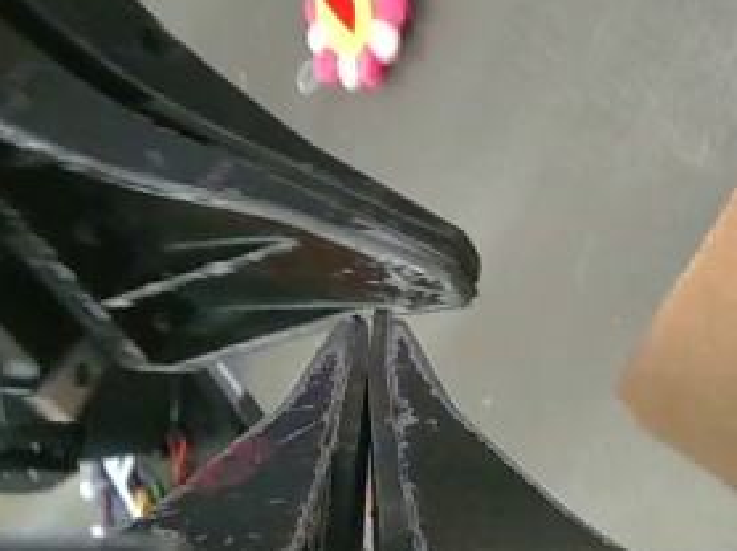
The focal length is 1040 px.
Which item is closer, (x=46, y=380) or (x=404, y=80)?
(x=46, y=380)

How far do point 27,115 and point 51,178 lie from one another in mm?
23

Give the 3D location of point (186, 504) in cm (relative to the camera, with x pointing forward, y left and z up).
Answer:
(8.5, 1.4, -1.8)

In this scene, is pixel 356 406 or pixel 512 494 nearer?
pixel 512 494

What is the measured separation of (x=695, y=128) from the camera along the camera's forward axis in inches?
14.11

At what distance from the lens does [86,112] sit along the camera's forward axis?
198mm

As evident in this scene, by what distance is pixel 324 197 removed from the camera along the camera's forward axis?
207 millimetres

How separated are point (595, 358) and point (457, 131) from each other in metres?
0.116

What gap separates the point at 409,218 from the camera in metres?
0.210

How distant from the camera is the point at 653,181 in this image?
0.371 metres

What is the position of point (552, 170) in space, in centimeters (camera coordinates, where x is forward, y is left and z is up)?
(40.5, -7.2, 4.1)

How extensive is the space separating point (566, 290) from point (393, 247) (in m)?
0.209

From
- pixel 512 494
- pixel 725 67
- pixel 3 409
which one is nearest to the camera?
pixel 512 494

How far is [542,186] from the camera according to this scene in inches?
16.08

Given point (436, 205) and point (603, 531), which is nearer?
point (603, 531)

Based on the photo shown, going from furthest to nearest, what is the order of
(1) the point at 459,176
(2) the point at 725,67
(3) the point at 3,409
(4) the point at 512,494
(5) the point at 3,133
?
(3) the point at 3,409
(1) the point at 459,176
(2) the point at 725,67
(5) the point at 3,133
(4) the point at 512,494

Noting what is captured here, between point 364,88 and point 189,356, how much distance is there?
26.8cm

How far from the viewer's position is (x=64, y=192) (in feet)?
0.708

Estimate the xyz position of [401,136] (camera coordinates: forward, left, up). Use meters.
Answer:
(0.466, -0.015, 0.063)

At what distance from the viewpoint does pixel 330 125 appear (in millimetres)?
502

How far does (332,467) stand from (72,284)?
142 mm

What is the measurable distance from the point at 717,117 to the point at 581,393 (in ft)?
0.377

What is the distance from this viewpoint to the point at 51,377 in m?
0.234
